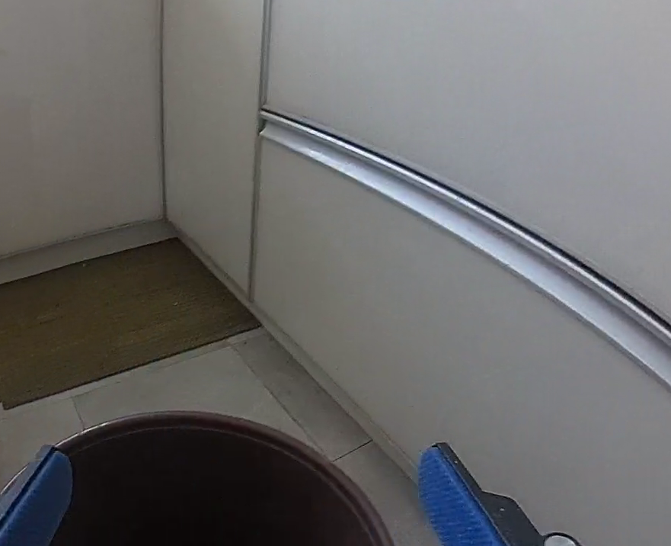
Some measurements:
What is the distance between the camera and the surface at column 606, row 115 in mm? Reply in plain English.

Estimated at 287 millimetres.

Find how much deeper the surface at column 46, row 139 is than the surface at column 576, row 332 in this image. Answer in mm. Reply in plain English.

Looks like 424 millimetres.

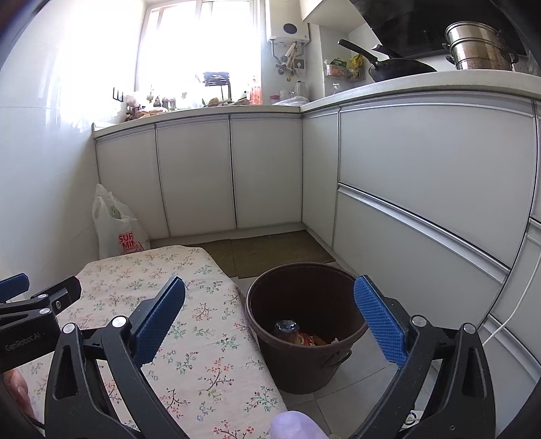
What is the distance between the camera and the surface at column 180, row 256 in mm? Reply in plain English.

Estimated at 612 millimetres.

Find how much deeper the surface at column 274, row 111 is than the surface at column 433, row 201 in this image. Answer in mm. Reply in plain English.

Looks like 629 millimetres.

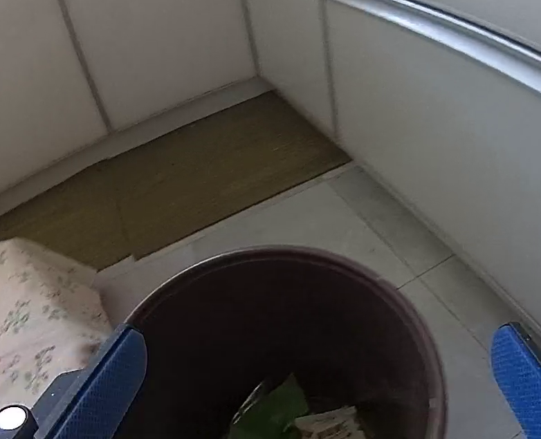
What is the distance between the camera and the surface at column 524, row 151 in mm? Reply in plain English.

Estimated at 367 millimetres.

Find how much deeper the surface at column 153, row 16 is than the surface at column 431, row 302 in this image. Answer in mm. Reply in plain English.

Looks like 256 millimetres.

